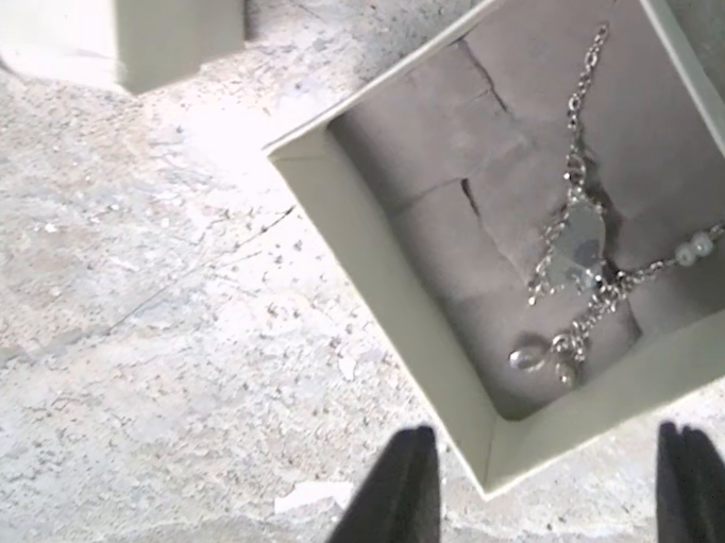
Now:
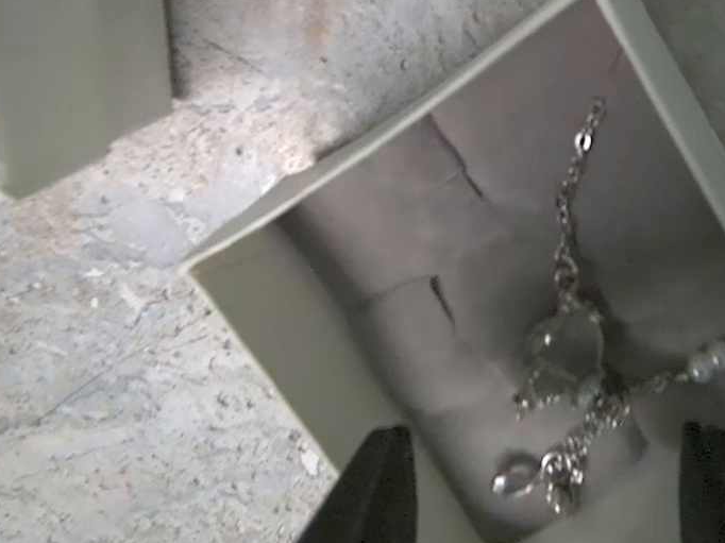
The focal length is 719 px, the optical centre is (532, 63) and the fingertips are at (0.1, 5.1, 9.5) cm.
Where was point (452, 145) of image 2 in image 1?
[482, 65]
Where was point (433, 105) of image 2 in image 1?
[466, 26]
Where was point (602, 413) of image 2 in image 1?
[602, 299]
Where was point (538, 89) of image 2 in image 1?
[554, 15]
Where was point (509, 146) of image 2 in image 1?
[529, 65]
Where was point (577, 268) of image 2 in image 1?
[584, 167]
